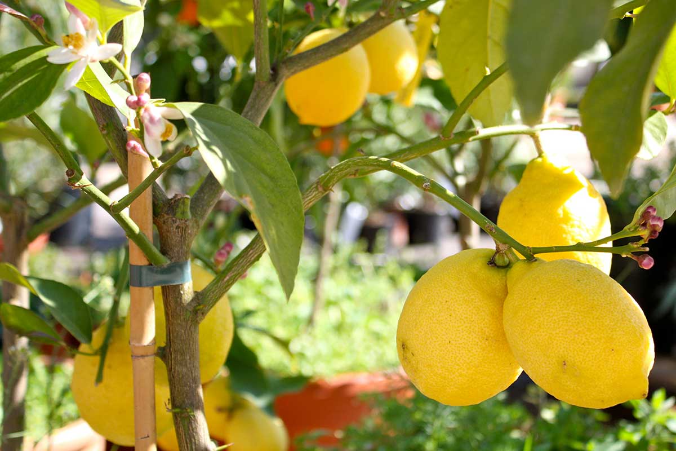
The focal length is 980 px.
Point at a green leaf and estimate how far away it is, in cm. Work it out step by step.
Position in the image: (253, 179)
Edge pixels: (203, 104), (293, 290)
Span in pixels = sqrt((293 - 203)^2 + (290 - 104)^2) = 207 px
Actual span: about 9.4 cm
Distance from the camera = focal length * actual span / span in pixels = 980 * 9.4 / 207 = 44.5 cm
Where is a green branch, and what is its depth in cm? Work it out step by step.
Position in the image: (97, 193)
Edge pixels: (27, 115), (161, 265)
Span in pixels = sqrt((161 - 27)^2 + (265 - 115)^2) = 201 px
Actual span: about 10.3 cm
Distance from the camera = focal length * actual span / span in pixels = 980 * 10.3 / 201 = 50.2 cm
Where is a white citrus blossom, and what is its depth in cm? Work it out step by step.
Position in the image: (81, 46)
Edge pixels: (69, 88), (88, 17)
Span in pixels = sqrt((88 - 69)^2 + (88 - 17)^2) = 73 px
Actual span: about 3.4 cm
Distance from the camera = focal length * actual span / span in pixels = 980 * 3.4 / 73 = 45.6 cm
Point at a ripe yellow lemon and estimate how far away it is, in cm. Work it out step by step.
Position in the image: (457, 331)
Edge pixels: (455, 404), (462, 251)
Span in pixels = sqrt((462 - 455)^2 + (404 - 251)^2) = 153 px
Actual span: about 7.8 cm
Distance from the camera = focal length * actual span / span in pixels = 980 * 7.8 / 153 = 50.0 cm
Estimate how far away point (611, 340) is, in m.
0.453
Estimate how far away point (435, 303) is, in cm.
49.9
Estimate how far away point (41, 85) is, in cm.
45.5
